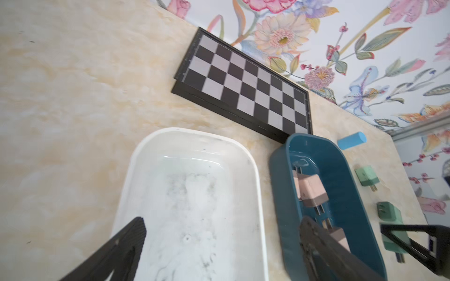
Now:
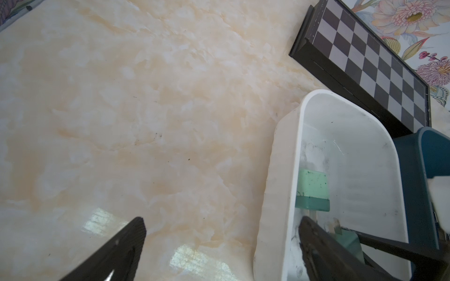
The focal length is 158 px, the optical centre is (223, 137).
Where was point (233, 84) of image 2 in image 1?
[100, 137]
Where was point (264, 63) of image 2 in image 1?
[141, 106]
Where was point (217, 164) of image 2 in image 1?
[74, 233]
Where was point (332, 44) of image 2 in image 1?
[206, 77]
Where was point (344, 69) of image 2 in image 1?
[219, 97]
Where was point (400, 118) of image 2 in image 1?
[281, 127]
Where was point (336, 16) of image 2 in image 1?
[211, 51]
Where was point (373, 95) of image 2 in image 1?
[251, 113]
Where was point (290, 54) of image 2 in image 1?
[172, 91]
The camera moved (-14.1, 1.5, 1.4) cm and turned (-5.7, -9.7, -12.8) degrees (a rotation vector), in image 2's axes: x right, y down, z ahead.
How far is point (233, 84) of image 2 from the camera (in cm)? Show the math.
Same point in image 1: (100, 137)
Lens distortion: small
Corrected for the turn = (100, 137) rotated by (5.7, 9.7, 12.8) degrees = (141, 100)
Parallax in x = 141 - 233 = -92 px
Pixels from centre = 141 - 223 = -82 px
Depth = (focal length * move right - pixels from centre * move ahead) / parallax = (158 * (-14.1) - (-82) * 1.4) / (-92) = (-2227.8 - (-114.8)) / (-92) = -2113 / (-92) = 23.0 cm
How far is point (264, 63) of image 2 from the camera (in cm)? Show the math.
Same point in image 1: (141, 106)
Lens distortion: small, but non-square pixels can throw off triangulation
Depth by eye ≈ 25.8 cm
